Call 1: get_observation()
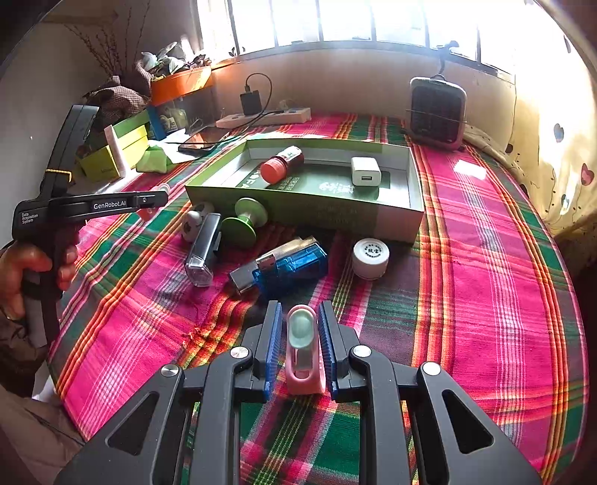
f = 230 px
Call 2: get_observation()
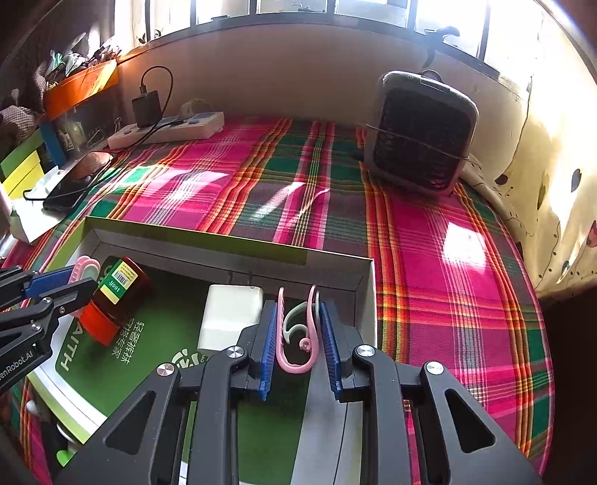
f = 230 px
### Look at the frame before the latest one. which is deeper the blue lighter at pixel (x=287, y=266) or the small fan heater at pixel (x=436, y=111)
The small fan heater is the more distant one.

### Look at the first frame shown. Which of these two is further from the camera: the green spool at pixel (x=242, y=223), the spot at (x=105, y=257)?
The spot at (x=105, y=257) is further away.

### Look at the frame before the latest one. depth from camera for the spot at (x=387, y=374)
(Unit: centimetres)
Its depth is about 6.3 centimeters.

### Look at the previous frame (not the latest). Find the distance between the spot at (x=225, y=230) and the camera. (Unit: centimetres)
I'd estimate 19.2 centimeters.

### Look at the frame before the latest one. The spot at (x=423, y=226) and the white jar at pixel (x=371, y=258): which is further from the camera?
That would be the spot at (x=423, y=226).

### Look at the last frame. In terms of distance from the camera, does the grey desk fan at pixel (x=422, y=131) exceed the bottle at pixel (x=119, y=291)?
Yes

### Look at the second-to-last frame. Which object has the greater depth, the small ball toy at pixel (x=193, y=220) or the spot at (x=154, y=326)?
The small ball toy at pixel (x=193, y=220), by depth.

